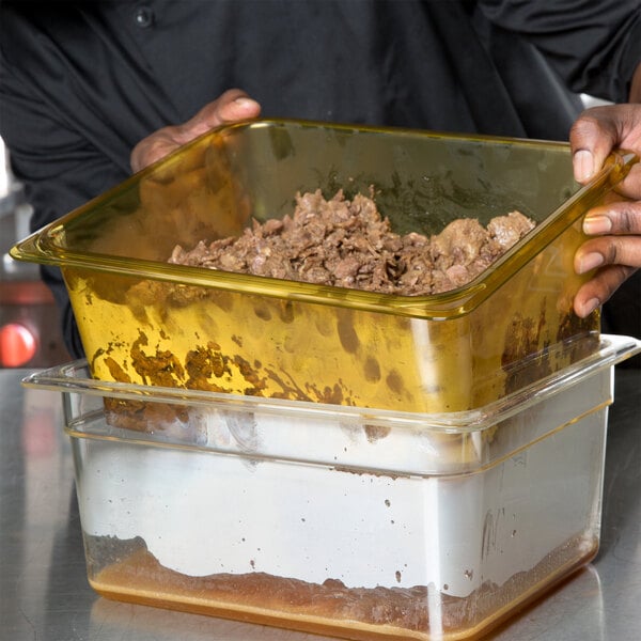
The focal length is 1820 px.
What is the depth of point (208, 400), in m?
1.188
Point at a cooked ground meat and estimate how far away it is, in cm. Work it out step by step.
Pixel: (358, 248)
Edges: (175, 248), (509, 248)
Size in the image = 509 - 175 = 334 px
Physical size ≈ 24.0 cm
Distance from the camera = focal length · physical size / size in the image = 1820 · 24.0 / 334 = 130.8 cm
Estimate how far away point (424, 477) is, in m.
1.141
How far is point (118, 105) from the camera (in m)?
1.818
